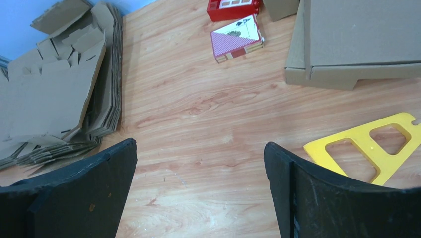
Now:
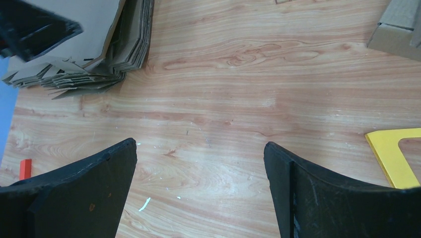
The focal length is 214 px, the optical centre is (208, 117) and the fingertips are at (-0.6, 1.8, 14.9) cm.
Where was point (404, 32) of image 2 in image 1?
[301, 71]
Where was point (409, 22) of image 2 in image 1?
[302, 64]
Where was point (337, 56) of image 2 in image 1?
[269, 93]
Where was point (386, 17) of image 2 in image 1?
[288, 63]
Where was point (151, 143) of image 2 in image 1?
[132, 196]
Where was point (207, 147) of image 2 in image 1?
[184, 188]
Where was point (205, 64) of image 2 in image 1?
[171, 117]
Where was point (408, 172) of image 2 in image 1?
[337, 169]
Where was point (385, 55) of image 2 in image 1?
[300, 87]
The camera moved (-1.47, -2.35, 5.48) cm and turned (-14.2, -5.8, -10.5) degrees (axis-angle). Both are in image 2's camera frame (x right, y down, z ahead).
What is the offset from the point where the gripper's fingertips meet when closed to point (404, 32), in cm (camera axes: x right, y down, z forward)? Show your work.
Match in image 1: (301, 71)
Lens distortion: small
Corrected for the turn = (301, 71) rotated by (14.2, 5.8, 10.5) degrees = (350, 30)
Shift in x = 350 - 404 = -54 px
Pixels from centre = 350 - 208 = 142 px
Depth = (focal length * move right - pixels from centre * move ahead) / shift = (214 * (-1.47) - 142 * 5.48) / (-54) = (-314.58 - 778.16) / (-54) = -1092.74 / (-54) = 20.2 cm
Right of the camera ~ 18.7 cm
Down from the camera ~ -8.2 cm
Offset = (right, down, depth) - fingertips = (18.7, -8.2, 20.2) - (-0.6, 1.8, 14.9) = (19.3, -10.0, 5.3) cm
Between the fingers? no
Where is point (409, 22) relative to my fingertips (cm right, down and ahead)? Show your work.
Match in image 1: (302, 64)
Lens distortion: small
Corrected for the turn = (302, 64) rotated by (14.2, 5.8, 10.5) degrees = (354, 22)
Shift in x = 354 - 409 = -55 px
Pixels from centre = 354 - 208 = 146 px
Depth = (focal length * move right - pixels from centre * move ahead) / shift = (214 * (-1.47) - 146 * 5.48) / (-55) = (-314.58 - 800.08) / (-55) = -1114.66 / (-55) = 20.3 cm
Right of the camera ~ 19.3 cm
Down from the camera ~ -9.2 cm
Offset = (right, down, depth) - fingertips = (19.3, -9.2, 20.3) - (-0.6, 1.8, 14.9) = (19.9, -11.0, 5.4) cm
Between the fingers? no
